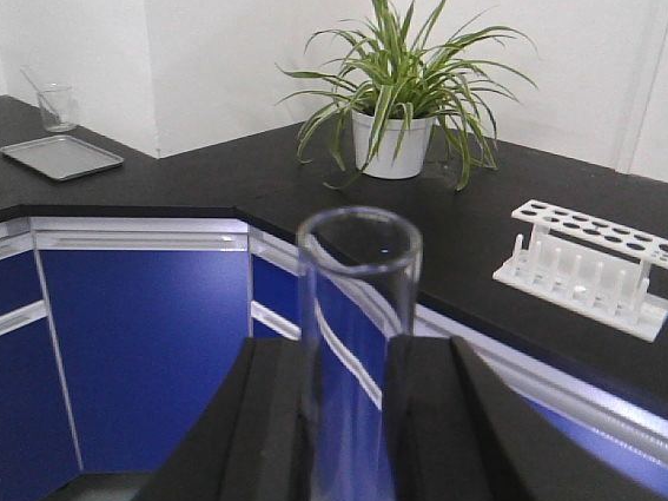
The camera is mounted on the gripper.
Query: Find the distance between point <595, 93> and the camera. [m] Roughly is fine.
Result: 1.3 meters.
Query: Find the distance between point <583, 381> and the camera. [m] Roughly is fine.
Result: 0.7 meters.
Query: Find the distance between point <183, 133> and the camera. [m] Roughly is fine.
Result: 1.2 meters.
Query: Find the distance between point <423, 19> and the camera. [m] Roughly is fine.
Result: 1.5 meters.
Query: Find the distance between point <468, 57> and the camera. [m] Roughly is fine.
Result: 1.4 meters.
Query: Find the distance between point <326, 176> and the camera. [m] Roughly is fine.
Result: 1.2 meters.
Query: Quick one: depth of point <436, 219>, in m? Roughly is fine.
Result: 1.0 meters.
